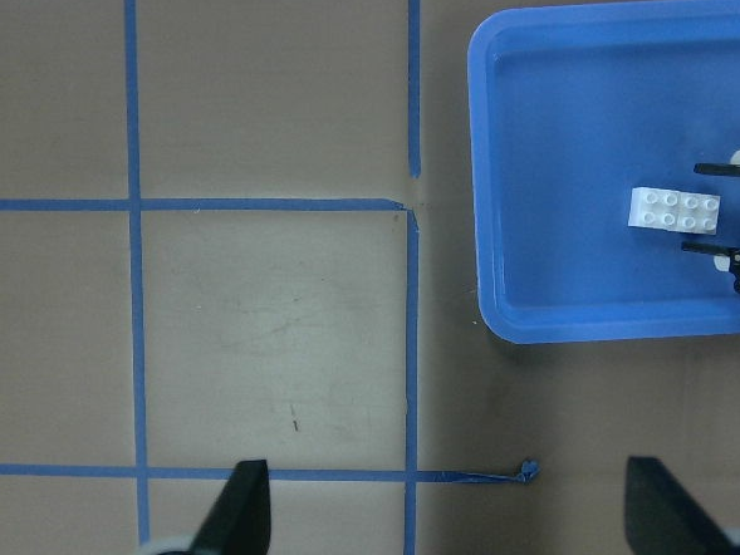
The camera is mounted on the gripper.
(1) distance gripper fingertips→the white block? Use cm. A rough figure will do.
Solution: 38 centimeters
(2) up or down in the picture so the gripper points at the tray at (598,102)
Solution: up
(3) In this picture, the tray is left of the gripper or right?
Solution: right
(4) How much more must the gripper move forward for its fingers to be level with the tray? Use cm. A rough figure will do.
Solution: 34 centimeters
